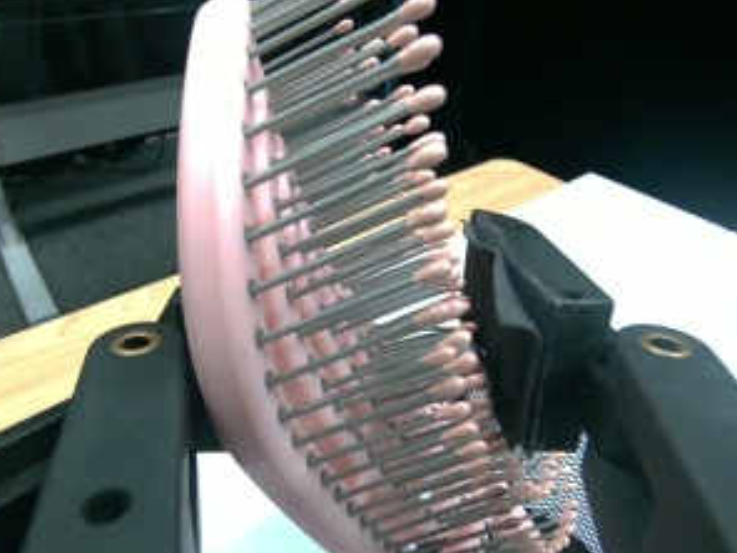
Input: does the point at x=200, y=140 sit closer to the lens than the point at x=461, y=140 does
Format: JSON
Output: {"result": true}
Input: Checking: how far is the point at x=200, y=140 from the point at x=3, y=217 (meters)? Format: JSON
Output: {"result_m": 1.55}
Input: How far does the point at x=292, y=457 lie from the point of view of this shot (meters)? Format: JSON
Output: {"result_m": 0.08}
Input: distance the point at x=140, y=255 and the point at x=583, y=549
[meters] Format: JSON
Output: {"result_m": 1.46}
